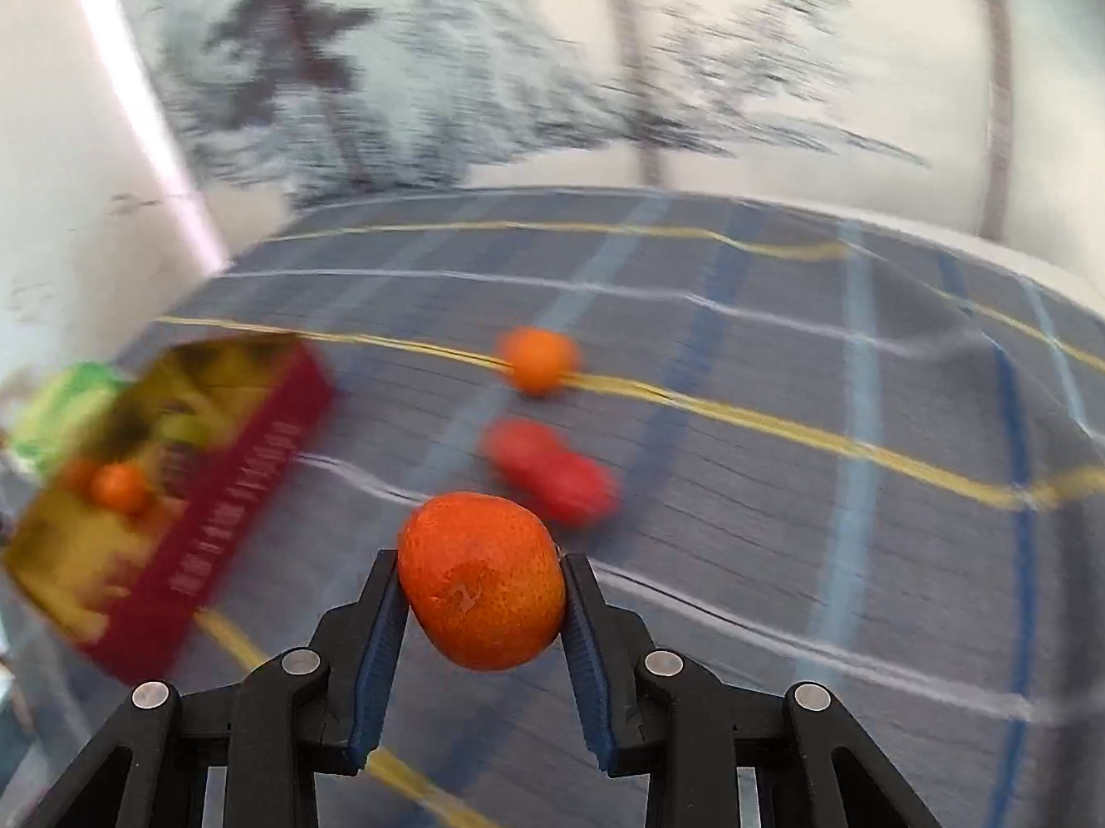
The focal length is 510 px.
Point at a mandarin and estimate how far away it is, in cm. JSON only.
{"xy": [482, 580], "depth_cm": 9.5}
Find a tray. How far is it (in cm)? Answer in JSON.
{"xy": [212, 501], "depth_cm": 23.2}
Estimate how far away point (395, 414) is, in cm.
30.5
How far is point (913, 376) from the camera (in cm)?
22.1
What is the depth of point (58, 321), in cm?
82.8
